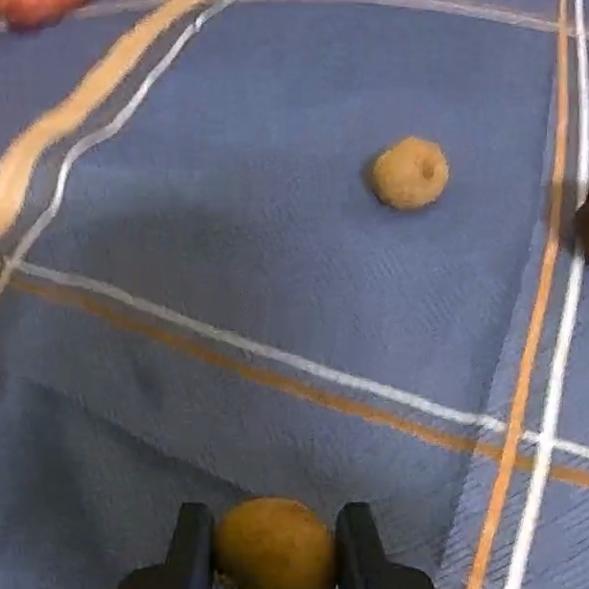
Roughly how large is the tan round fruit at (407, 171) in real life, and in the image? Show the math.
Actual span ≈ 2.3 cm
Edge pixels: (393, 145), (427, 206)
Span in the image = sqrt((427 - 393)^2 + (206 - 145)^2) = 70 px
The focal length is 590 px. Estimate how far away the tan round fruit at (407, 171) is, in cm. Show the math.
Distance from the camera = focal length * actual span / span in the image = 590 * 2.3 / 70 = 19.4 cm
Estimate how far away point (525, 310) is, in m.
0.163
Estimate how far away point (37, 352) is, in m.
0.188
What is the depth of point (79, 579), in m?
0.147
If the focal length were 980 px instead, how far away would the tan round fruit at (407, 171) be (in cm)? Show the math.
Distance from the camera = focal length * actual span / span in the image = 980 * 2.3 / 70 = 32.2 cm
